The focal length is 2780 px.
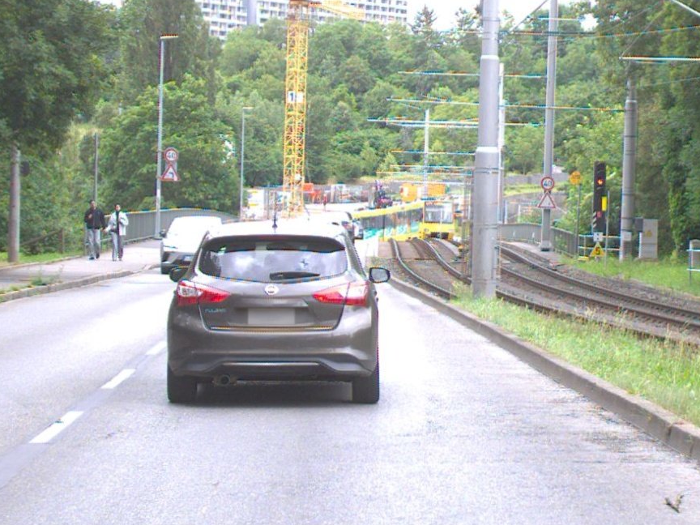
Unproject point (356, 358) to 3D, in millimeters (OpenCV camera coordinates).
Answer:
(55, 752, 21962)

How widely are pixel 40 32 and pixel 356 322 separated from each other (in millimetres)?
37955

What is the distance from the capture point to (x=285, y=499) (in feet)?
51.9

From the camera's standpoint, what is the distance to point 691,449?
1911 centimetres

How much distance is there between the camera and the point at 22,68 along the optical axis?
64.7 metres

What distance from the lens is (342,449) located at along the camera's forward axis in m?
19.3

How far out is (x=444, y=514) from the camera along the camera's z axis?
49.8ft

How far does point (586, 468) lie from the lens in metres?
17.9

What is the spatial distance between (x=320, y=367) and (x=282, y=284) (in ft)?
2.36

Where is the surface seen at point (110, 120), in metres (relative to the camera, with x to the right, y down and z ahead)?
(-5.34, -3.15, 62.09)

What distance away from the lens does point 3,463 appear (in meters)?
17.9

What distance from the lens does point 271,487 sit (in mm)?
16501

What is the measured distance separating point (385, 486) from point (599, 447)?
11.5 feet

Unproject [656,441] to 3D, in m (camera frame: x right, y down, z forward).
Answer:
(2.24, 1.30, 20.23)

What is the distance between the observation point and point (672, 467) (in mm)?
18162

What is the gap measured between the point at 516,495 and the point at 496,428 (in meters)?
5.23
